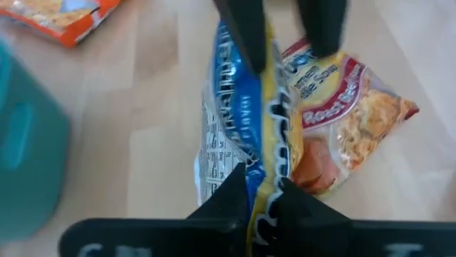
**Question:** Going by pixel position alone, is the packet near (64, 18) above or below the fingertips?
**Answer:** The packet near (64, 18) appears above the fingertips in the photo.

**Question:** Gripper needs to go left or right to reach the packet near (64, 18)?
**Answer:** I'm going with left.

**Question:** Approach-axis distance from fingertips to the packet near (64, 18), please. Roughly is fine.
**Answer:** The packet near (64, 18): 17 centimeters.

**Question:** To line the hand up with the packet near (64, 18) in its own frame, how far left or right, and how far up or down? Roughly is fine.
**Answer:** You'd move 18 centimeters to the left and 8 centimeters up.

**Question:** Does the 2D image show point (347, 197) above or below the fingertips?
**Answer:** Point (347, 197) appears below the fingertips in the 2D image.

